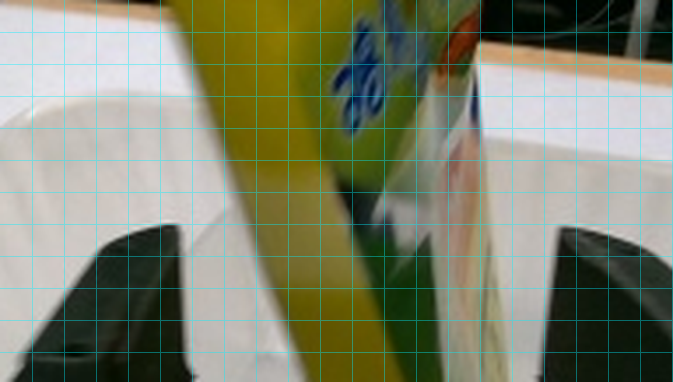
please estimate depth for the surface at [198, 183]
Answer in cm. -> 24.2
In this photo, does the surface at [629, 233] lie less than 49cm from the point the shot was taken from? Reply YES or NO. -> YES
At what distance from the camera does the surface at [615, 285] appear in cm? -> 8.8
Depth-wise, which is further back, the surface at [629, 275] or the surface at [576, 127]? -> surface at [576, 127]
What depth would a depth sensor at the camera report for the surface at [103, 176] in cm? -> 24.2
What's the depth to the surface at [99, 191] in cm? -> 24.3
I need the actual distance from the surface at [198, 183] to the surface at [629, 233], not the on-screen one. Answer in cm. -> 12.7
